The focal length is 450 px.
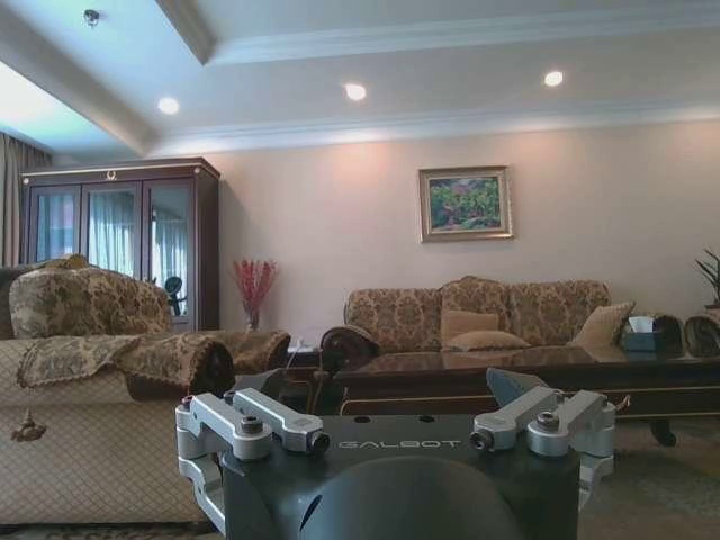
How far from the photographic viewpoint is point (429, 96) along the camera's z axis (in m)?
3.603

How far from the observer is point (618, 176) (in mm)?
3772

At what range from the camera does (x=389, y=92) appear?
3.537m

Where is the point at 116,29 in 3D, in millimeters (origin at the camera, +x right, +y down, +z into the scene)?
(-1480, -1488, 2642)

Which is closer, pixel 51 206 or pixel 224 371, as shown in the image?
pixel 224 371

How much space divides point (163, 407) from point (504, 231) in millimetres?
3057

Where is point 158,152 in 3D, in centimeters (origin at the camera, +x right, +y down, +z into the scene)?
(-185.5, -113.0, 400.3)

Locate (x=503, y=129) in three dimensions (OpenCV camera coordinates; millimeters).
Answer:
(1242, -1290, 3879)

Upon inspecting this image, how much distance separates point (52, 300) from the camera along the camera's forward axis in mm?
1592

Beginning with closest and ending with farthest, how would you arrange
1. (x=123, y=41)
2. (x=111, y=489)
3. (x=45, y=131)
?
(x=111, y=489), (x=123, y=41), (x=45, y=131)

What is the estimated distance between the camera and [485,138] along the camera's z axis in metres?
3.883

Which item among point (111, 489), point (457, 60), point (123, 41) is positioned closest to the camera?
point (111, 489)

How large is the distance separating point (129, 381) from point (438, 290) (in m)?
2.555

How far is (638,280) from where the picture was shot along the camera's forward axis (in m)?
3.659

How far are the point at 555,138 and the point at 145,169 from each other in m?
3.456

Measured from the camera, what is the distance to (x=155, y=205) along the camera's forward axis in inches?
140.41

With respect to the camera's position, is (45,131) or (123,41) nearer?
(123,41)

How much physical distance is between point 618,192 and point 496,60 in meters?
1.607

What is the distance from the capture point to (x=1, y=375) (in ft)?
4.575

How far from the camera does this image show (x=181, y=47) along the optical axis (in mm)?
2837

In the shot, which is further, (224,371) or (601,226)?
(601,226)

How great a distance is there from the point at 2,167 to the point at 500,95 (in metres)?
4.092

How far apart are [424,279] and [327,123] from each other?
1.633 m
